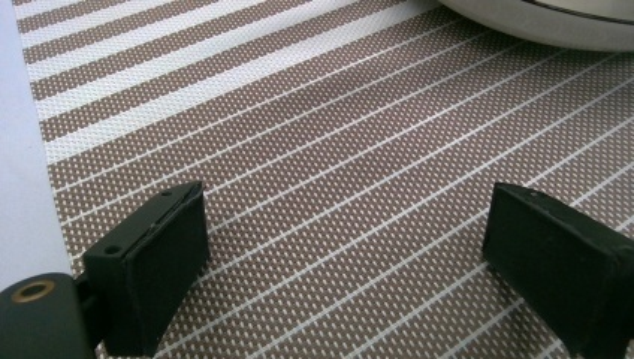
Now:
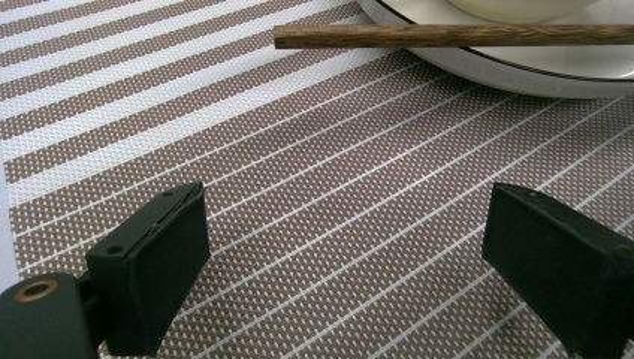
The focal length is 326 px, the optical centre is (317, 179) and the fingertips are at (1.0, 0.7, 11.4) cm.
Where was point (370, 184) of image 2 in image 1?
[382, 156]
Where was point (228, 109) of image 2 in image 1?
[242, 76]
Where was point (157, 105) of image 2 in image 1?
[169, 72]
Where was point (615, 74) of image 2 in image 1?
out of view
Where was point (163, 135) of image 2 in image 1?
[175, 102]
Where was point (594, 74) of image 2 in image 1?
out of view
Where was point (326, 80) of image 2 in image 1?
[353, 41]
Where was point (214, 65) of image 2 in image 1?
[234, 28]
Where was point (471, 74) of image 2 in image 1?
[514, 25]
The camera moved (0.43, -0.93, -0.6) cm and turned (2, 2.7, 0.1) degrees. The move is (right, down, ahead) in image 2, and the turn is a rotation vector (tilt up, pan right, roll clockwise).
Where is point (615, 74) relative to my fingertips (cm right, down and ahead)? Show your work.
Match in image 1: out of view, so can't triangulate
Depth ≈ 14.0 cm
Right of the camera = (x − centre x) × depth / focal length = (615 − 317) × 14.0 / 326 = 12.8 cm
Down from the camera = (y − centre y) × depth / focal length = (74 − 179) × 14.0 / 326 = -4.5 cm
Offset = (right, down, depth) − fingertips = (12.8, -4.5, 14.0) − (1.0, 0.7, 11.4) = (11.8, -5.2, 2.6) cm
If I closed now, would that point be between the fingertips? no
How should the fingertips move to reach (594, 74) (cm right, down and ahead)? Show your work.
Match in image 1: out of view, so can't triangulate
Depth ≈ 14.1 cm
Right of the camera = (x − centre x) × depth / focal length = (594 − 317) × 14.1 / 326 = 12.0 cm
Down from the camera = (y − centre y) × depth / focal length = (74 − 179) × 14.1 / 326 = -4.5 cm
Offset = (right, down, depth) − fingertips = (12.0, -4.5, 14.1) − (1.0, 0.7, 11.4) = (11.0, -5.2, 2.7) cm
If I closed now, would that point be between the fingertips? no
